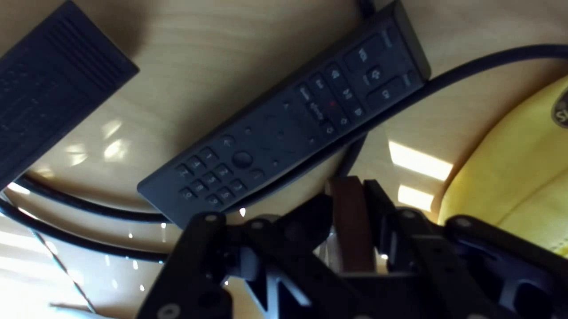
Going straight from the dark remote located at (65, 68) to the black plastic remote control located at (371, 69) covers 5.5 inches.
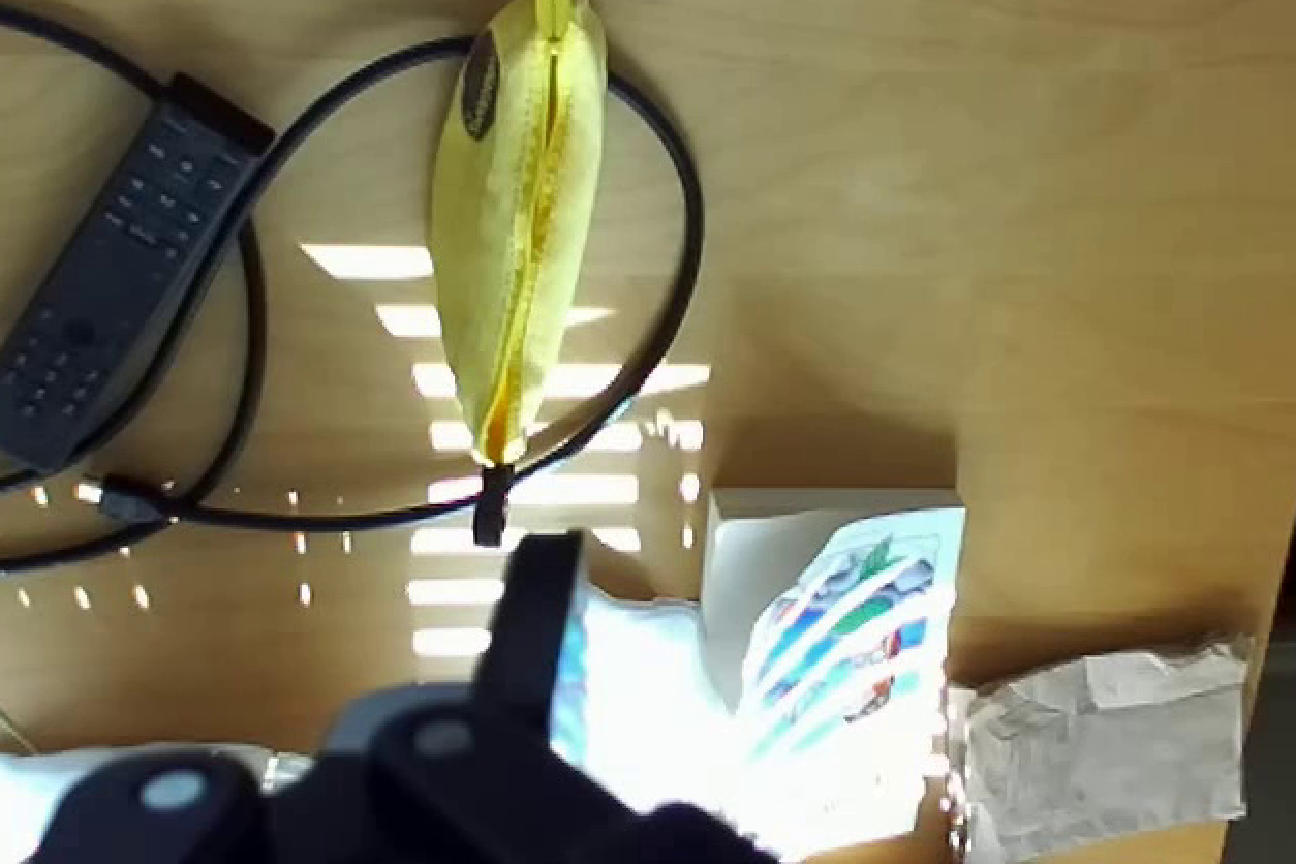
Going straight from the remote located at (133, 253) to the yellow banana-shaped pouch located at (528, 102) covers 7.0 inches.
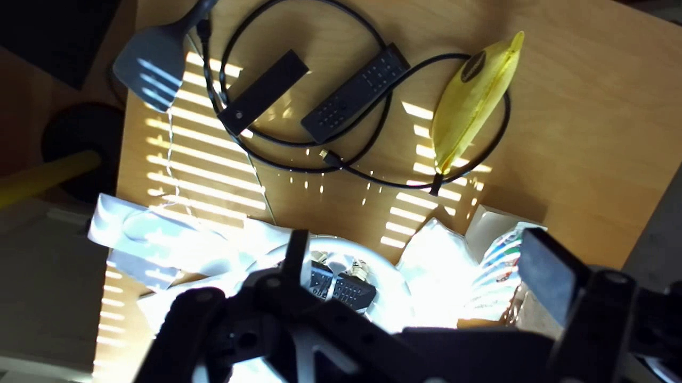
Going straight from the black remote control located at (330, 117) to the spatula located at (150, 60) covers 10.2 inches.
